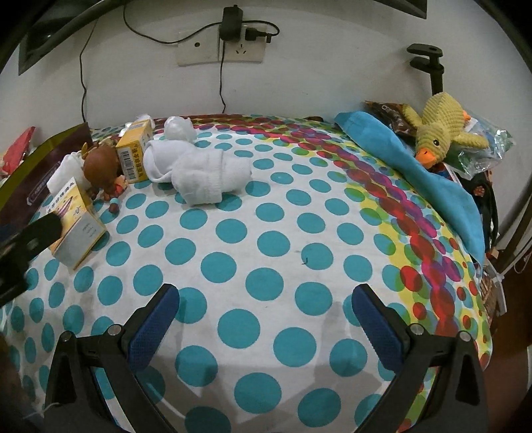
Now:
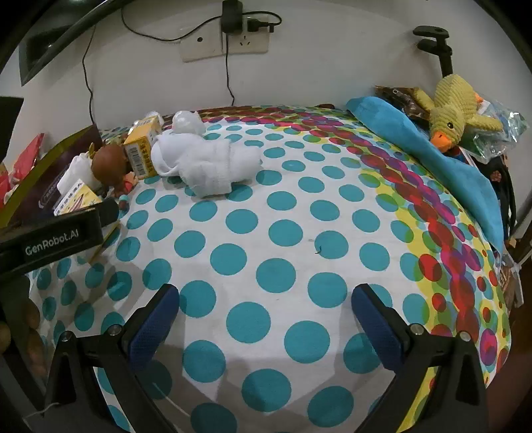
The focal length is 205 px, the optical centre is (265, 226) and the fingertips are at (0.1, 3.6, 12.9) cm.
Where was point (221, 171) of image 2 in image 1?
[213, 181]
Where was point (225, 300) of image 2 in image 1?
[215, 307]
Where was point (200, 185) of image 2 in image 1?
[192, 194]
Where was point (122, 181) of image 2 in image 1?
[113, 184]
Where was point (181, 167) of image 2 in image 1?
[173, 174]
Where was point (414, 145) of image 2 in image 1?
[399, 160]
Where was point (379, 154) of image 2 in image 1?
[364, 168]
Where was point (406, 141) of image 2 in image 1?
[391, 156]
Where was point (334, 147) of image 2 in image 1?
[322, 160]
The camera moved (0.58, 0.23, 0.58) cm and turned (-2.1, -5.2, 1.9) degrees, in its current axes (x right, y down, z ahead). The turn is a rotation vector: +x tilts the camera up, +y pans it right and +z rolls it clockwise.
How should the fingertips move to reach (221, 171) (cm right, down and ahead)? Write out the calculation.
In image 1: (213, 181)
Lens distortion: small
With the camera's turn undone = (213, 181) rotated by (2.1, 5.2, -1.9) degrees = (230, 175)
Shift in x = 230 - 221 = 9 px, too small to triangulate
Estimated depth ≈ 15.6 cm
Right of the camera ≈ -3.5 cm
Down from the camera ≈ -4.3 cm
From the fingertips = (right, down, depth) - fingertips = (-3.5, -4.3, 15.6) - (0.1, 3.6, 12.9) = (-3.6, -7.9, 2.7) cm
If I closed now, would that point be between the fingertips? no
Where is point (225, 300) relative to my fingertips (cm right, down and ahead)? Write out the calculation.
In image 1: (215, 307)
Lens distortion: small
With the camera's turn undone = (215, 307) rotated by (2.1, 5.2, -1.9) degrees = (237, 298)
Shift in x = 237 - 225 = 12 px
Pixels from centre = 237 - 265 = -28 px
Depth = (focal length × move right - pixels from centre × move ahead) / shift = (205 × 0.58 - (-28) × 0.58) / 12 = (118.9 - (-16.24)) / 12 = 135.14 / 12 = 11.3 cm
Right of the camera ≈ -2.4 cm
Down from the camera ≈ 4.3 cm
From the fingertips = (right, down, depth) - fingertips = (-2.4, 4.3, 11.3) - (0.1, 3.6, 12.9) = (-2.5, 0.7, -1.6) cm
If I closed now, would that point be between the fingertips? maybe
